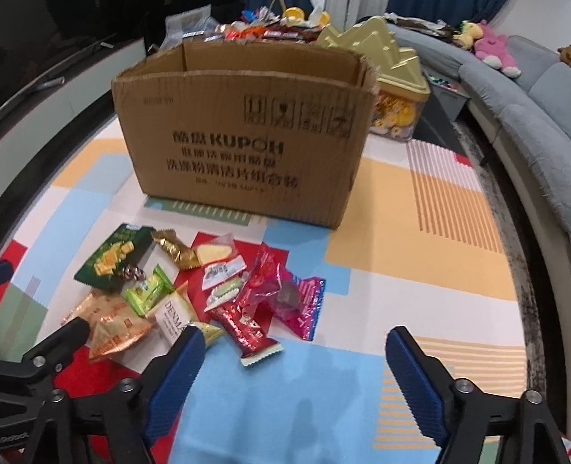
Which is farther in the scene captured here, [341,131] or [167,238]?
[167,238]

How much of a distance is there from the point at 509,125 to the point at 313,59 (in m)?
1.065

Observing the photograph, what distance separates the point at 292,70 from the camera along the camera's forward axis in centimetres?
28.2

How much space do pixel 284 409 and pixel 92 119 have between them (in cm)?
162.0

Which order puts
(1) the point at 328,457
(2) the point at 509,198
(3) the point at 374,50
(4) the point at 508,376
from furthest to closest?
(2) the point at 509,198, (3) the point at 374,50, (4) the point at 508,376, (1) the point at 328,457

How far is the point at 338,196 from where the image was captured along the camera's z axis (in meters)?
0.239

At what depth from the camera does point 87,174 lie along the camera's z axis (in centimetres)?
33.5

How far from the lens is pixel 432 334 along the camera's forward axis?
21.1cm

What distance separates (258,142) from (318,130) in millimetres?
49

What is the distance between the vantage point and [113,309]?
18.2cm

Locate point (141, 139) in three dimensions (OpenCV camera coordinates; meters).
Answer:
(-0.137, -0.090, 0.225)

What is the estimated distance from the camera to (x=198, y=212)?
28.7 cm

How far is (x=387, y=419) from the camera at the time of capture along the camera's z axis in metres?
0.165

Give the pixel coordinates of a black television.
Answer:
(47, 35)

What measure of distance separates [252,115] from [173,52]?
0.624 feet

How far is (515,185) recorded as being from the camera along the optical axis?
2.640 feet

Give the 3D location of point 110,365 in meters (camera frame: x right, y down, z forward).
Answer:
(-0.152, 0.111, 0.179)

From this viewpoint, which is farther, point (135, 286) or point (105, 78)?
point (105, 78)
